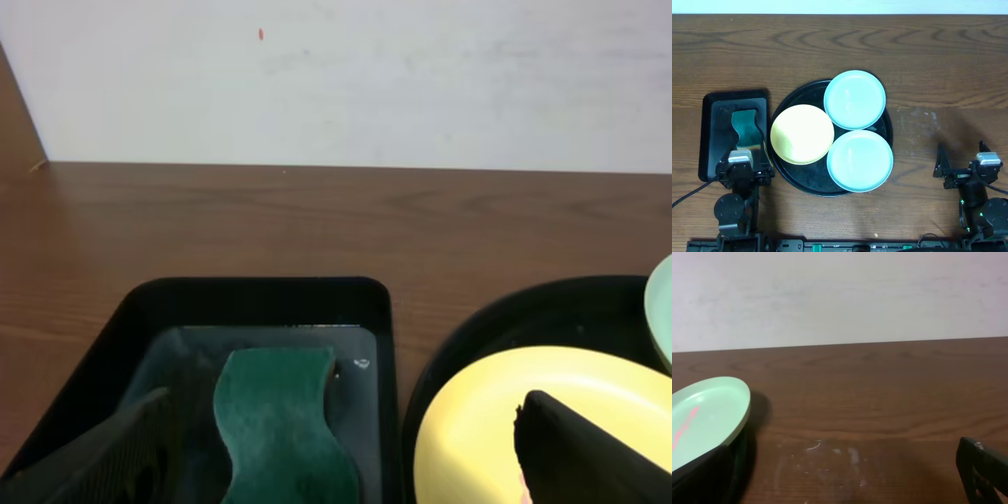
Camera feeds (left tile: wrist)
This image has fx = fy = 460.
### What's the approach-axis offset to the yellow plate at (486, 412) from the fingertips (inches)?
5.0

### Camera view: the yellow plate at (486, 412) left or right of the gripper?
right

